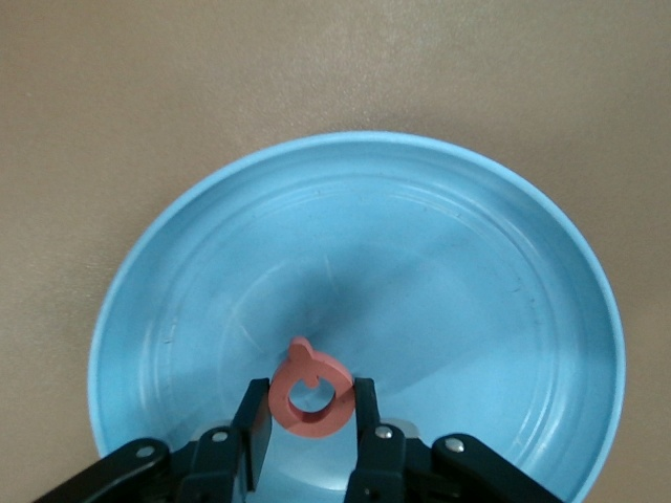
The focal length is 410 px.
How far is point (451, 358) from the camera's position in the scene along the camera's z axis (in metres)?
0.170

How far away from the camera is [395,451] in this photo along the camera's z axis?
0.108 m

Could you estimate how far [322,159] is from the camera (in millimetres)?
138

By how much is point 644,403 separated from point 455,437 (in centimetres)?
13.1

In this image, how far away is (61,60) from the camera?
5.74 inches

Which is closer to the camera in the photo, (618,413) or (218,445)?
(218,445)

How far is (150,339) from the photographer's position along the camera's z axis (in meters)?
0.158

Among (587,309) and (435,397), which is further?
(435,397)

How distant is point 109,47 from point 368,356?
6.04 inches

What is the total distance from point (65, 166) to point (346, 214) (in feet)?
0.357

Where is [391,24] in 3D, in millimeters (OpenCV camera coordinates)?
(20, -84, 147)

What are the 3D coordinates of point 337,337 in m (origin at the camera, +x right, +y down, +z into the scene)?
(0.000, 0.035, 0.167)

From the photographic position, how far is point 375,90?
0.152 metres

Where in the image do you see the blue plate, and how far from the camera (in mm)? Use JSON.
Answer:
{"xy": [439, 253], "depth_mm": 160}

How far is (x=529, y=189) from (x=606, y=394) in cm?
8.8

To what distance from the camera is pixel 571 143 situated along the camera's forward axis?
6.22 inches

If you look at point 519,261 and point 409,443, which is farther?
point 519,261

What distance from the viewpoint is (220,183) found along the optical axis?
0.430 ft
